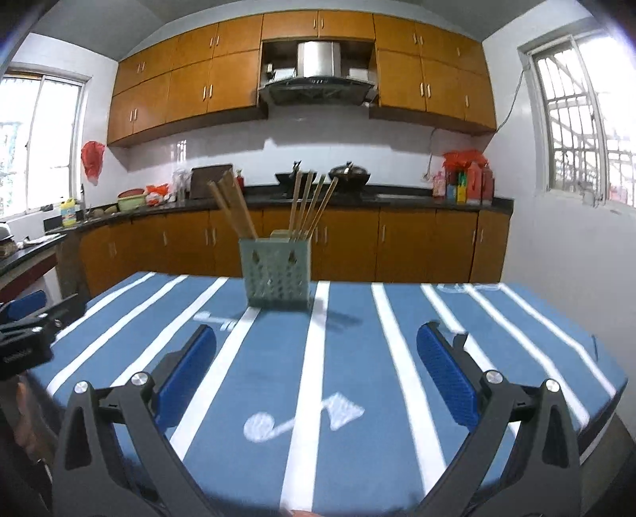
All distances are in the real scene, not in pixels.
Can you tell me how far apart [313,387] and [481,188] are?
2.122 meters

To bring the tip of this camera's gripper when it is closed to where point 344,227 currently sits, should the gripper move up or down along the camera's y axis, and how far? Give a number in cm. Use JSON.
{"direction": "up", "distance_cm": 24.6}

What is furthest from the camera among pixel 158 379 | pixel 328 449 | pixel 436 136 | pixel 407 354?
pixel 436 136

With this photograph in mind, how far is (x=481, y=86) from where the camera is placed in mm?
1380

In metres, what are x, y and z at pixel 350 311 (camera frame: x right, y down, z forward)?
(0.067, 0.104, 0.475)

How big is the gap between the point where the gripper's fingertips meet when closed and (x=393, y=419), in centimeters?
19.6

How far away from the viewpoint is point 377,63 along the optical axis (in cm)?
139.6

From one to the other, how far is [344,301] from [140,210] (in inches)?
74.90

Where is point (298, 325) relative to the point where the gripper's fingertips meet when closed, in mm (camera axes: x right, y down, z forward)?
(-35, 82, 300)

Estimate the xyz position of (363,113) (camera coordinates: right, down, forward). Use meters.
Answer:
(0.411, -1.292, 1.855)

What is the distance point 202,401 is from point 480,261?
2023 millimetres

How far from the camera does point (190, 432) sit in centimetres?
19.3

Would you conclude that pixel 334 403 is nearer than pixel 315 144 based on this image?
Yes

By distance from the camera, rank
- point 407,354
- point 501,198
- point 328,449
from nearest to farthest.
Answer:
point 328,449 < point 407,354 < point 501,198

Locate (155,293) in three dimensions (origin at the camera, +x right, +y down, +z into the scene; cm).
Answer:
(-40.8, 8.5, 51.4)

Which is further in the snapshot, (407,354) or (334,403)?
(407,354)

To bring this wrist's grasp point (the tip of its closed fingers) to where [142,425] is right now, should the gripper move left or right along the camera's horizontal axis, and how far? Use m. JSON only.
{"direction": "left", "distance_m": 0.051}

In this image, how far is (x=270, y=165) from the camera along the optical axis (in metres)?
1.995

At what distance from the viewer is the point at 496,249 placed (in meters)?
1.611

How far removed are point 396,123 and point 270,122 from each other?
1.122 m

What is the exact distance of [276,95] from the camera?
5.216 ft

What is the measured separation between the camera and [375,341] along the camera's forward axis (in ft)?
1.243

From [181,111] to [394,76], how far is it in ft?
5.615

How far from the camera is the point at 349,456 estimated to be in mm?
184

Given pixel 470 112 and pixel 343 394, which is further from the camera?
pixel 470 112

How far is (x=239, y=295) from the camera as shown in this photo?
0.538 meters

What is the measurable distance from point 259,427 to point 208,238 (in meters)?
1.581
